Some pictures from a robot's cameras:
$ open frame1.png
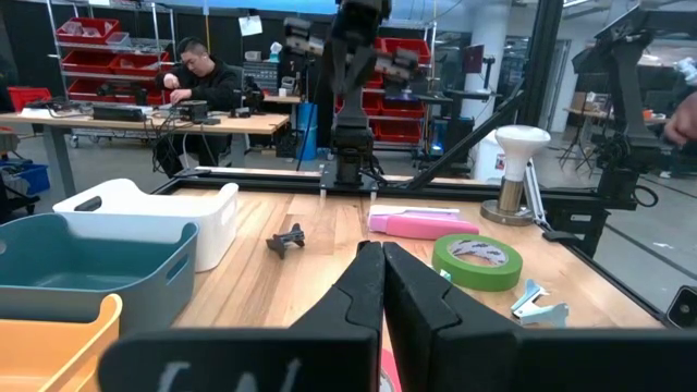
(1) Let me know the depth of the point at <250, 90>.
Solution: 8.1 feet
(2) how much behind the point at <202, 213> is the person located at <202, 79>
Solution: 6.4 feet
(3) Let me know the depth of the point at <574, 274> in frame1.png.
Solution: 1.6 feet
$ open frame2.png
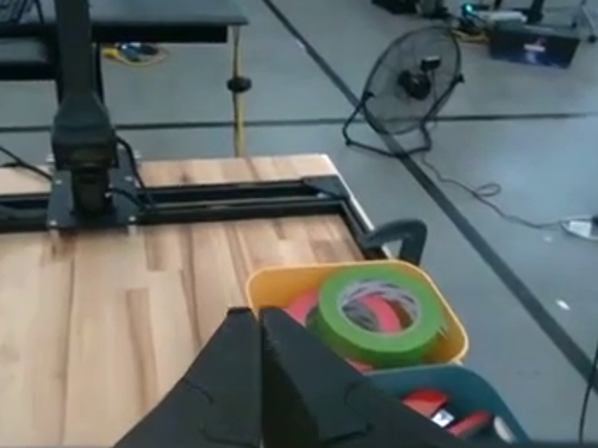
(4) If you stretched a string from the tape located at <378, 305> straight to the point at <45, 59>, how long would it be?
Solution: 2.9 feet
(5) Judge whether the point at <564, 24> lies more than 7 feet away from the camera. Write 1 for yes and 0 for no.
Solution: 1
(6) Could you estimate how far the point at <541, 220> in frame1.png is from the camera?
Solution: 2.1 feet
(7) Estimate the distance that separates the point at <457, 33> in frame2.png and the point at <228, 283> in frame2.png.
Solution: 15.0 feet
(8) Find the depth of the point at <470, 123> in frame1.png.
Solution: 12.0 feet
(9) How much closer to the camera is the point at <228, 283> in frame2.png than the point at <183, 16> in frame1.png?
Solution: 12.2 feet
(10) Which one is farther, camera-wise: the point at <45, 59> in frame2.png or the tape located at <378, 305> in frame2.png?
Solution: The point at <45, 59> in frame2.png
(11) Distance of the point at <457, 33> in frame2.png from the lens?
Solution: 15.6 feet
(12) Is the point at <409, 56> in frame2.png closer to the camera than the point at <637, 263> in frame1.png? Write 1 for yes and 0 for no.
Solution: 0
